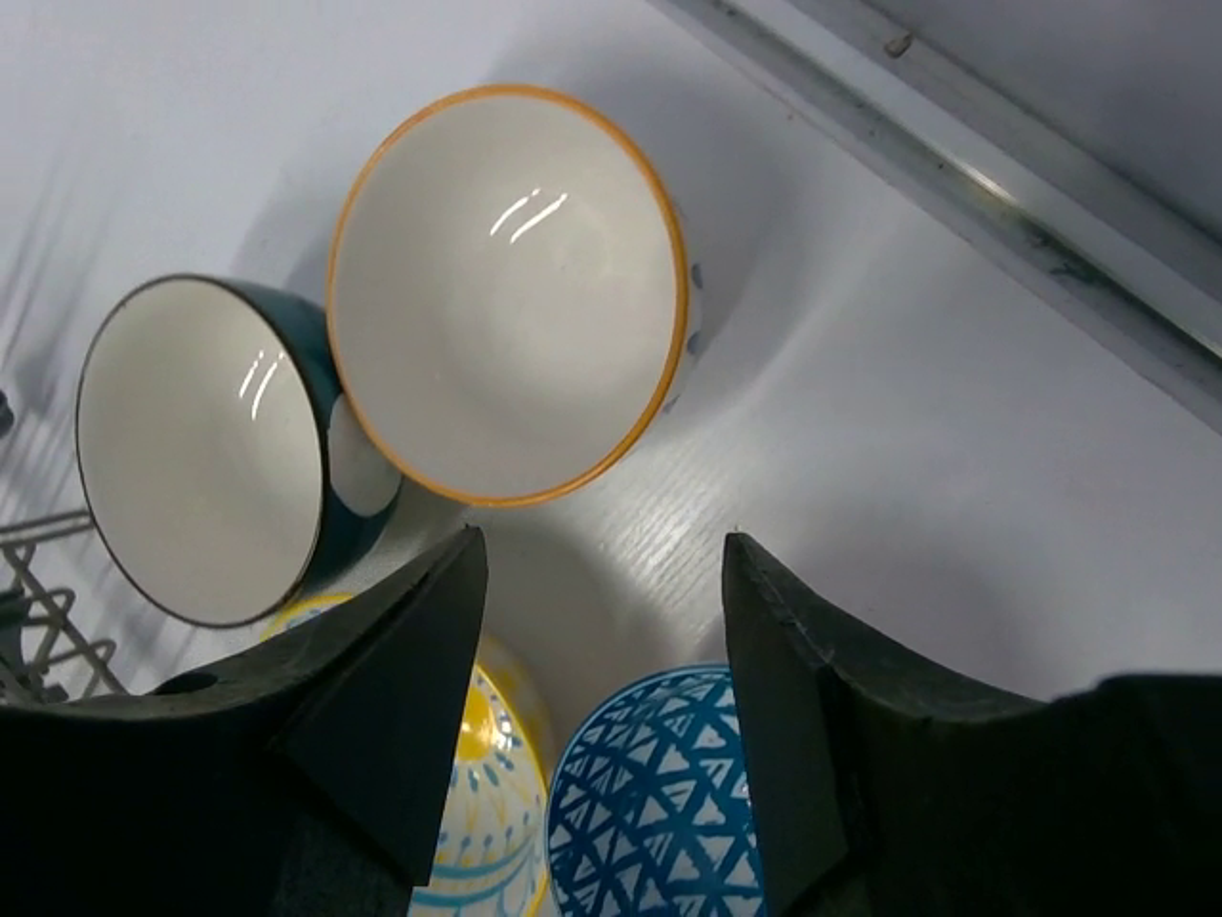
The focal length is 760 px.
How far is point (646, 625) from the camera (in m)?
0.25
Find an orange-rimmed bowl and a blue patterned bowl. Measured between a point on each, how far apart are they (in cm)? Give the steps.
Orange-rimmed bowl: at (516, 281), depth ≈ 24.8 cm
Blue patterned bowl: at (652, 831), depth ≈ 23.4 cm
Offset across the image ≈ 18.0 cm
Depth offset = 24.8 - 23.4 = 1.4 cm
Total distance = sqrt(offset across the image^2 + depth offset^2) = sqrt(18.0^2 + 1.4^2) = 18.1 cm
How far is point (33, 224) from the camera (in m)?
0.35
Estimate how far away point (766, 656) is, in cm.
9.7
